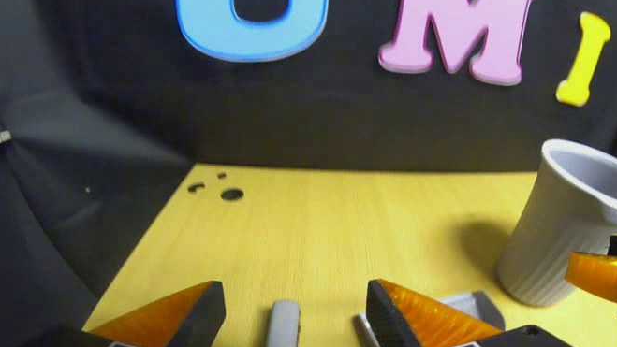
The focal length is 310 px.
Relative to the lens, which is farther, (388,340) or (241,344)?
(241,344)

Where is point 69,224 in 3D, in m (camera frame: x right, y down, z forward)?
(-0.535, 0.144, 0.512)

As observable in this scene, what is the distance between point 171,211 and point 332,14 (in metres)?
0.52

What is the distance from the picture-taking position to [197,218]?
22.34 inches

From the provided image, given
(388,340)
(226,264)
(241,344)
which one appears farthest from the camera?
(226,264)

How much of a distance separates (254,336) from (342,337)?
0.12 m

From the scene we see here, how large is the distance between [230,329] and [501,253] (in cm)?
46.3

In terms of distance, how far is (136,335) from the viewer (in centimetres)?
8.4

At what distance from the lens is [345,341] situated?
0.34 m

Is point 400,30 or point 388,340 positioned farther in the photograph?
point 400,30

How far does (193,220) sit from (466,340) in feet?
1.84

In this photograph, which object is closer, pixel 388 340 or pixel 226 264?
pixel 388 340

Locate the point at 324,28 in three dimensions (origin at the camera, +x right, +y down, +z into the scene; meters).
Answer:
(0.027, -0.256, 0.417)

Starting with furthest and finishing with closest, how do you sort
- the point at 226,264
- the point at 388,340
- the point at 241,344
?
1. the point at 226,264
2. the point at 241,344
3. the point at 388,340

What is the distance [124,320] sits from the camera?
94 millimetres

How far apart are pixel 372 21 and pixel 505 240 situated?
538 mm

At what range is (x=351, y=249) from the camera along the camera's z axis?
1.685 ft

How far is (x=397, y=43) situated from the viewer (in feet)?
1.42

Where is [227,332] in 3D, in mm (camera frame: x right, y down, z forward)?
(-107, 249, 346)

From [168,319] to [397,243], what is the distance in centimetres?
48.6

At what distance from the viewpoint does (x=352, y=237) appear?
1.775 feet

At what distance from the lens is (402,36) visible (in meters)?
0.42

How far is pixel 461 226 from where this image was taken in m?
0.56
